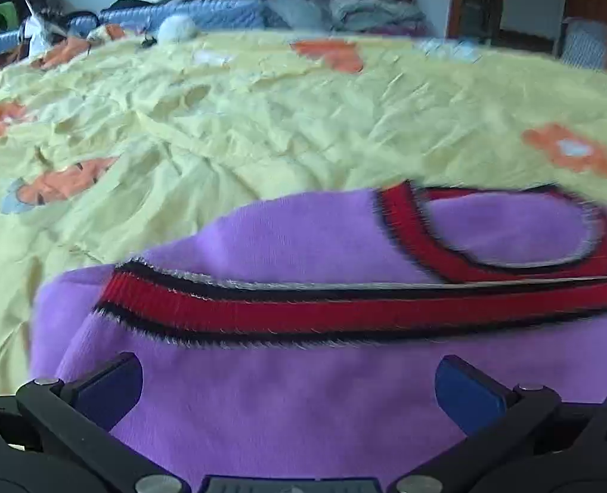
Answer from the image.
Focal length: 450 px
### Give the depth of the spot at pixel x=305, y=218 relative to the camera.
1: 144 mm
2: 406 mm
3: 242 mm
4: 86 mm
3

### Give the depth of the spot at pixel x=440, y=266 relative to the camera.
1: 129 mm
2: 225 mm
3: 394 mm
2

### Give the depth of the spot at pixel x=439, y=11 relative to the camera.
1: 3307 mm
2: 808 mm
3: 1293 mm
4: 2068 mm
4

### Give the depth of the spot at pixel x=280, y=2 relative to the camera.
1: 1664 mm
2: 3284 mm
1

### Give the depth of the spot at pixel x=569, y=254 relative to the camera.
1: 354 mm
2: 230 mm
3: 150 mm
2

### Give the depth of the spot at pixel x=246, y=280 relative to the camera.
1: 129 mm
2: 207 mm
2

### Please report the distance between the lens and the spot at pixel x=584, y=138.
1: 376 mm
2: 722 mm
1

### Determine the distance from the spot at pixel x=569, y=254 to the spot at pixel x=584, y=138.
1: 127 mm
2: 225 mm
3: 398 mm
2

